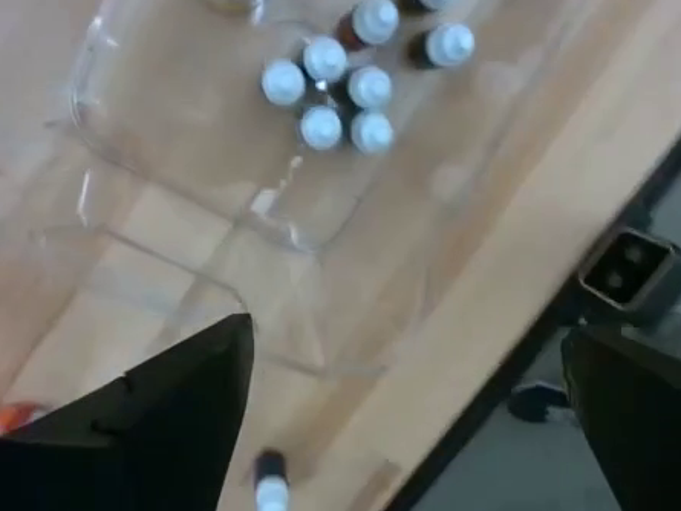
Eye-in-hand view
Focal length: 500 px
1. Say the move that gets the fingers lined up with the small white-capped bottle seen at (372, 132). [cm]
I'd say 0.9 centimeters left and 3.1 centimeters up.
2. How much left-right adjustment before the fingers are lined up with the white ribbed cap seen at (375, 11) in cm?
Looks like 0.8 centimeters left.
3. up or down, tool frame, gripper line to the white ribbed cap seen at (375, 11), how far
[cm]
7.8 centimeters up in the tool frame.
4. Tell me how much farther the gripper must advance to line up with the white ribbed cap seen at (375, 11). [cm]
Roughly 11.9 centimeters ahead of the tips.
